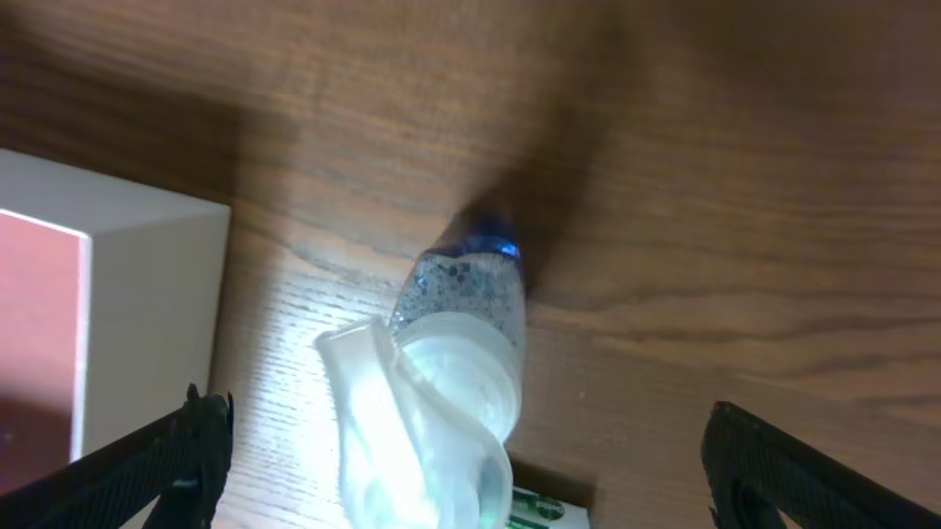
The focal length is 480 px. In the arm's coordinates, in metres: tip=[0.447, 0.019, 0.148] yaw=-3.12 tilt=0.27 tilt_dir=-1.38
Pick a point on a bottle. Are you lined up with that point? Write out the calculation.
Bottle: at (449, 343)
Where the gripper would land: (465, 437)
Error right in the image ≈ -0.007 m
Error up in the image ≈ 0.006 m
Image right, in the arm's axes = (cos(yaw), sin(yaw)) = (cos(-3.12), sin(-3.12)) = (-1.000, -0.022)
Image up, in the arm's axes = (-sin(yaw), cos(yaw)) = (0.022, -1.000)
Move = error right × image right + error up × image up = -0.007 × (-1.000, -0.022) + 0.006 × (0.022, -1.000) = (0.007, -0.006) m
Goal = tip + move = (0.447, 0.019) + (0.007, -0.006) = (0.454, 0.013) m
Length of the move = √(0.007² + (-0.006)²) = 0.009 m
Lined up (within 0.02 m)? 0.009 < 0.02, so yes
